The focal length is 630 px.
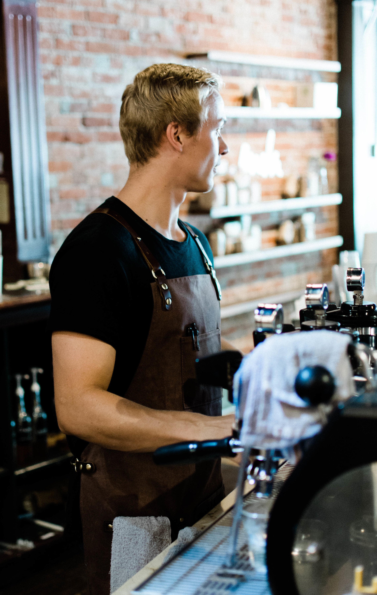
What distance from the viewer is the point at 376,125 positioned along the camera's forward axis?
5871mm

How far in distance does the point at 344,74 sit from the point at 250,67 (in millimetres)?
1419

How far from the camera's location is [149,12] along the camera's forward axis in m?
3.78

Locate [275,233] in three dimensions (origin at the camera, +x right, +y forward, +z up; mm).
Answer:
(692, 4977, 507)

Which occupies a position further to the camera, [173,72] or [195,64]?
[195,64]

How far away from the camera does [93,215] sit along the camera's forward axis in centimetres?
144

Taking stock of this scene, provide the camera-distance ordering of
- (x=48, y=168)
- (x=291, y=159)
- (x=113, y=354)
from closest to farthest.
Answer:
(x=113, y=354)
(x=48, y=168)
(x=291, y=159)

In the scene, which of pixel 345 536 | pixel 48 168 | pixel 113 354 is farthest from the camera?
pixel 48 168

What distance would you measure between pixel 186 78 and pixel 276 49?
3774 mm

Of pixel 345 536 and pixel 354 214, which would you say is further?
pixel 354 214

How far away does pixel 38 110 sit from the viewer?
303cm

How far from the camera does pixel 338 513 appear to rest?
873 millimetres

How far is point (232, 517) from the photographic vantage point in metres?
1.05

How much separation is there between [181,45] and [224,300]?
5.70 ft

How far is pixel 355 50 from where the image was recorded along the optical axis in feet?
18.4

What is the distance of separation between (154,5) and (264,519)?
3.61 meters

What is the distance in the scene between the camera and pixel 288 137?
16.7 ft

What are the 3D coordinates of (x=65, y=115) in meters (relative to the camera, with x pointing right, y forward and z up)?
(-0.64, 3.29, 0.95)

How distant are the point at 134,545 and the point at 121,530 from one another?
1.8 inches

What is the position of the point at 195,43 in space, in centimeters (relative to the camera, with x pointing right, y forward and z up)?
(4, 414, 167)

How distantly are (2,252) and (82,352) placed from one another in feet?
6.37

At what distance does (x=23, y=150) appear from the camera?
298 cm
